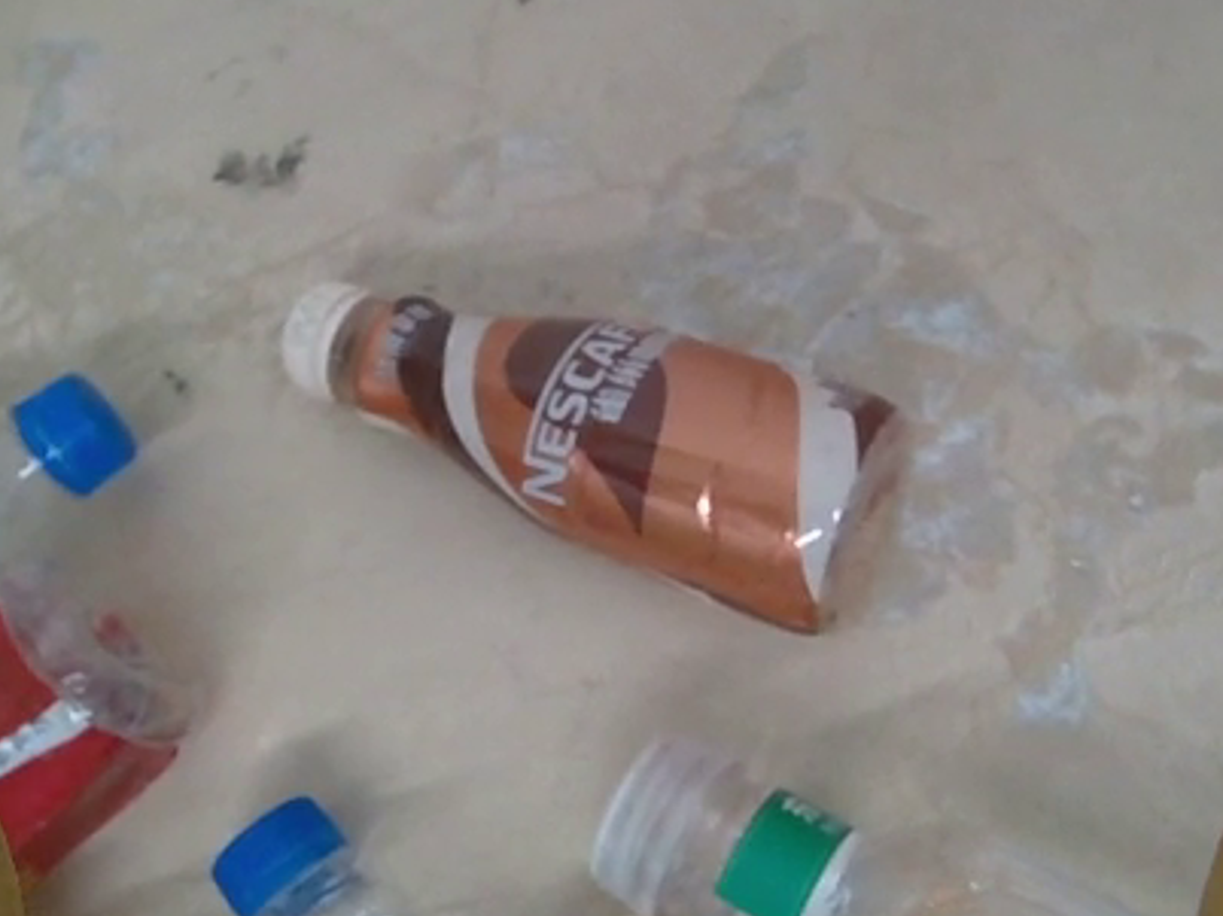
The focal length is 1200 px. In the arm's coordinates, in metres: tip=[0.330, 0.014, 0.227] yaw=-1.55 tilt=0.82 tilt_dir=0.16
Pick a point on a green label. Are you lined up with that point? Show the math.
Green label: pixel (783, 853)
Where the gripper would land if it went straight down: (735, 868)
Gap right in the image: about 0.010 m
Gap up in the image: about 0.003 m
Image right, in the arm's axes = (cos(yaw), sin(yaw)) = (cos(-1.55), sin(-1.55)) = (0.021, -1.000)
Image up, in the arm's axes = (-sin(yaw), cos(yaw)) = (1.000, 0.021)
Move = gap right * image right + gap up * image up = 0.010 * (0.021, -1.000) + 0.003 * (1.000, 0.021) = (0.003, -0.010) m
Goal = tip + move = (0.330, 0.014) + (0.003, -0.010) = (0.333, 0.004) m
Distance to move = sqrt(0.003^2 + (-0.010)^2) = 0.010 m
Lined up (within 0.02 m)? 0.010 < 0.02, so yes
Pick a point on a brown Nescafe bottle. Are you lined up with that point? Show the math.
Brown Nescafe bottle: pixel (710, 467)
Where the gripper would land if it went straight down: (735, 868)
Gap right in the image: about -0.002 m
Gap up in the image: about 0.082 m
Image right, in the arm's axes = (cos(yaw), sin(yaw)) = (cos(-1.55), sin(-1.55)) = (0.021, -1.000)
Image up, in the arm's axes = (-sin(yaw), cos(yaw)) = (1.000, 0.021)
Move = gap right * image right + gap up * image up = -0.002 * (0.021, -1.000) + 0.082 * (1.000, 0.021) = (0.082, 0.004) m
Goal = tip + move = (0.330, 0.014) + (0.082, 0.004) = (0.412, 0.018) m
Distance to move = sqrt(0.082^2 + 0.004^2) = 0.082 m
Lined up (within 0.02 m)? 0.082 >= 0.02, so no
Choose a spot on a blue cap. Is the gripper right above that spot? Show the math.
Blue cap: pixel (68, 421)
Where the gripper would land if it went straight down: (735, 868)
Gap right in the image: about -0.172 m
Gap up in the image: about 0.110 m
Image right, in the arm's axes = (cos(yaw), sin(yaw)) = (cos(-1.55), sin(-1.55)) = (0.021, -1.000)
Image up, in the arm's axes = (-sin(yaw), cos(yaw)) = (1.000, 0.021)
Move = gap right * image right + gap up * image up = -0.172 * (0.021, -1.000) + 0.110 * (1.000, 0.021) = (0.106, 0.174) m
Goal = tip + move = (0.330, 0.014) + (0.106, 0.174) = (0.436, 0.188) m
Distance to move = sqrt(0.106^2 + 0.174^2) = 0.204 m
Lined up (within 0.02 m)? 0.204 >= 0.02, so no
